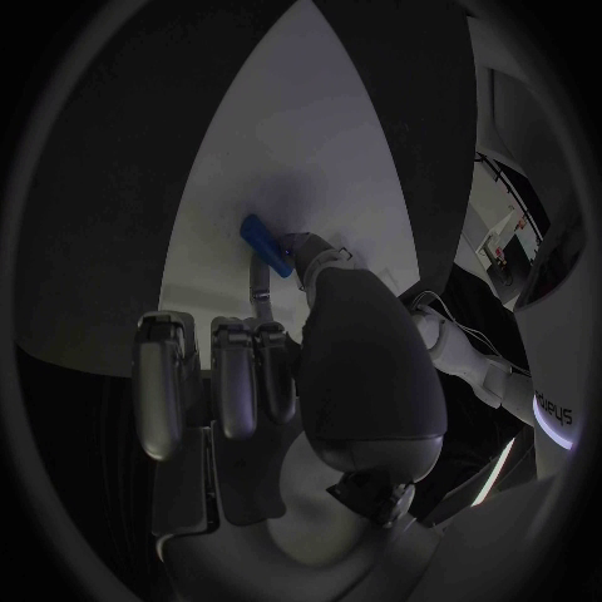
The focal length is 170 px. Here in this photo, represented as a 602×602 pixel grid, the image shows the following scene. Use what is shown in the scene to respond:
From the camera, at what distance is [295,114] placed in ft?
0.228

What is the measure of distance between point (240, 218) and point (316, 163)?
2.31 inches

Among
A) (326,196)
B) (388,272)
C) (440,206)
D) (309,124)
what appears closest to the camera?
(309,124)

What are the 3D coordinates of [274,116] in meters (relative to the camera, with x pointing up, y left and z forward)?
(0.076, 0.012, 0.067)

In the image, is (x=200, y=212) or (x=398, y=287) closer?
(x=200, y=212)

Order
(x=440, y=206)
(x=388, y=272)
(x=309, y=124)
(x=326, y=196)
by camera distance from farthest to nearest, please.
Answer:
1. (x=388, y=272)
2. (x=440, y=206)
3. (x=326, y=196)
4. (x=309, y=124)

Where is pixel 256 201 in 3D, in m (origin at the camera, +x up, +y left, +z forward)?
(0.052, 0.026, 0.102)

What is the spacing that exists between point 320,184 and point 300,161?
0.070ft

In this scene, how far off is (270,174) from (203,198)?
0.140ft

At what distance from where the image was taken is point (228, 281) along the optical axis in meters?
0.149

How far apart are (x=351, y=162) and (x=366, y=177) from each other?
0.76 inches

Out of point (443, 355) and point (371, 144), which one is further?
point (443, 355)

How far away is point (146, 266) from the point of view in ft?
0.349

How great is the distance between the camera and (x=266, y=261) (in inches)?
5.17

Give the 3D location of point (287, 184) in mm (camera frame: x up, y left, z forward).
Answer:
(60, 6, 100)

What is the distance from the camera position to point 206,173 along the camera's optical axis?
78mm

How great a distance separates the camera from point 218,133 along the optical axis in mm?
65

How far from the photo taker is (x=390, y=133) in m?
0.086

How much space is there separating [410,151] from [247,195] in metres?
0.132

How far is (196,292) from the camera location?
14.5cm

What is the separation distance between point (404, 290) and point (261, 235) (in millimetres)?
357

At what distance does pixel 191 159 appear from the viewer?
0.228 ft
